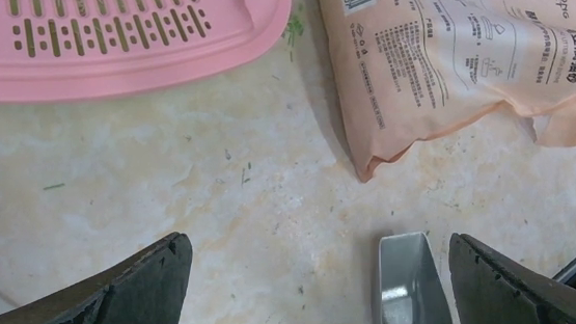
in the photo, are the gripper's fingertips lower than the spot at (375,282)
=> No.
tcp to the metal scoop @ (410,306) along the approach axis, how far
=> About 12.7 cm.
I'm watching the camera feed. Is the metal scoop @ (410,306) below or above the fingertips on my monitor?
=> Below.
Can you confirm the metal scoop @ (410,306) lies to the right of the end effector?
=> Yes.
